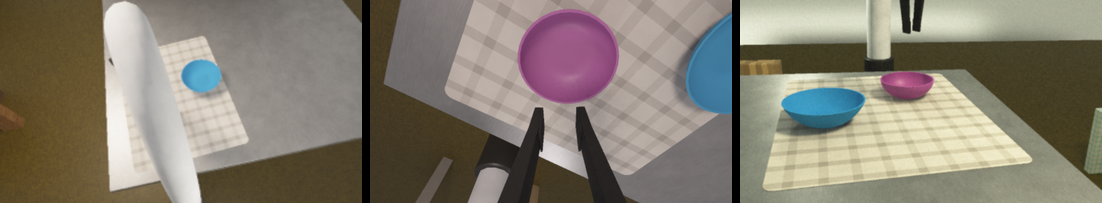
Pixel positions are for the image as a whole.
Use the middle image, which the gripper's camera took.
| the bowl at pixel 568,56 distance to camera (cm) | 27.0 |
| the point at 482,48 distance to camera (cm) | 27.4 |
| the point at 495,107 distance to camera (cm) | 33.4 |
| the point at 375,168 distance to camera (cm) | 180.5 |
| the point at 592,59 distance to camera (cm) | 26.9 |
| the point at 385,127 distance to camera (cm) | 149.2 |
